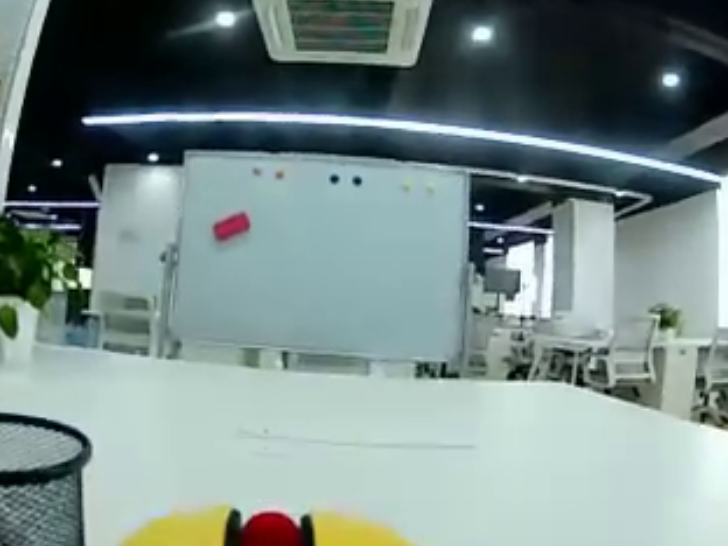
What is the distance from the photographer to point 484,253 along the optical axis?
241.33 inches

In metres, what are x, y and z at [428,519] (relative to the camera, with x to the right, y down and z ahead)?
(0.058, 0.197, 0.361)

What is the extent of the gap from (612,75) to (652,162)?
1.54m

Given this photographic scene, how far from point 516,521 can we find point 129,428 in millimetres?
444

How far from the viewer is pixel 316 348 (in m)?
1.44

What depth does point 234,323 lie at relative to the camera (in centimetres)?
142.3

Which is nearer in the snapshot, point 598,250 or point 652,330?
point 652,330

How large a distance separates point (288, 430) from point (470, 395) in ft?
1.65

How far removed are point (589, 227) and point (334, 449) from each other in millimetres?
6429

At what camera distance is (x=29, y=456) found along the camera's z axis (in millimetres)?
183

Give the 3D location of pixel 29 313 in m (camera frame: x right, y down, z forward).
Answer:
(-0.660, 0.083, 0.814)

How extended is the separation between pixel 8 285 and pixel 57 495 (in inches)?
33.24

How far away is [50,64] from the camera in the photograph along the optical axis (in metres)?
3.30

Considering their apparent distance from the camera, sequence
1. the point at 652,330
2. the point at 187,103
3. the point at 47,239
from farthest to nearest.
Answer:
the point at 187,103 > the point at 652,330 > the point at 47,239

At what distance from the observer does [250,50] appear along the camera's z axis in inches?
137.49

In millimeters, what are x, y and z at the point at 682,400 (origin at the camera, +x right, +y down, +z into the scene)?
(2808, 1058, 3513)

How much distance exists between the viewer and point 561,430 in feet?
2.23

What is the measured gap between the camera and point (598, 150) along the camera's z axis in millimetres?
4640

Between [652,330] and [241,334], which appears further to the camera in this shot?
[652,330]

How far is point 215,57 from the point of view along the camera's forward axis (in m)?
3.56

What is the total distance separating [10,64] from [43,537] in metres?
1.43

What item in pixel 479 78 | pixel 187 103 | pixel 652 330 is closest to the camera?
pixel 652 330

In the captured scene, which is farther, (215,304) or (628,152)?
(628,152)
